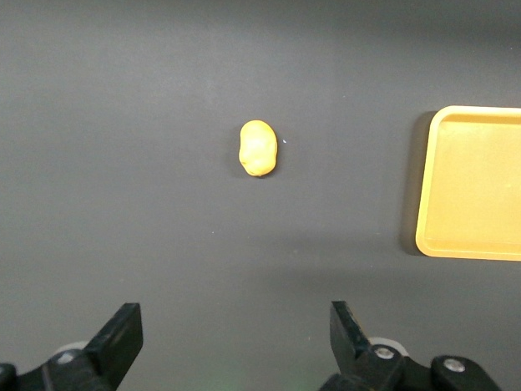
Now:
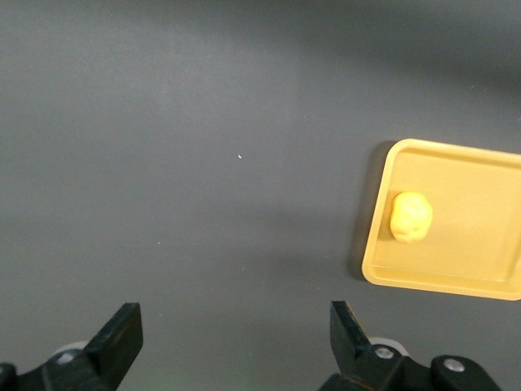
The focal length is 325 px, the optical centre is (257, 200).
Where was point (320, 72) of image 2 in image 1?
[355, 52]
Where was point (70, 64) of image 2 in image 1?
[123, 71]
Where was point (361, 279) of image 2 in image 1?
[416, 252]
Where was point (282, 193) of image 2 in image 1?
[328, 173]
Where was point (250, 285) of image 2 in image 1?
[303, 268]
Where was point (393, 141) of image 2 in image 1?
[435, 111]
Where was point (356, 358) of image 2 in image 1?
on the gripper
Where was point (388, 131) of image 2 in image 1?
[429, 102]
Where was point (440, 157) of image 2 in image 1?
[484, 122]
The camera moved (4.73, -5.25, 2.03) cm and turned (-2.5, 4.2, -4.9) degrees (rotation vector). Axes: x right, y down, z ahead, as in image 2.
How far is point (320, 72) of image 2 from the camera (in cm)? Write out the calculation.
Match in image 1: (355, 52)
Lens distortion: small
With the camera's turn undone = (355, 52) rotated by (2.5, -4.2, 4.9) degrees = (344, 46)
Shift in y = 46 - 72 = -26 px
Pixels from centre = 46 - 200 = -154 px
Depth = (focal length * move down - pixels from centre * move ahead) / shift = (325 * (-5.25) - (-154) * 2.03) / (-26) = (-1706.25 - (-312.62)) / (-26) = -1393.63 / (-26) = 53.6 cm
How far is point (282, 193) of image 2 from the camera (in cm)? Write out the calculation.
Match in image 1: (328, 173)
Lens distortion: small
With the camera's turn undone = (328, 173) rotated by (2.5, -4.2, 4.9) degrees = (306, 164)
Shift in y = 164 - 193 = -29 px
Pixels from centre = 164 - 200 = -36 px
Depth = (focal length * move down - pixels from centre * move ahead) / shift = (325 * (-5.25) - (-36) * 2.03) / (-29) = (-1706.25 - (-73.08)) / (-29) = -1633.17 / (-29) = 56.3 cm
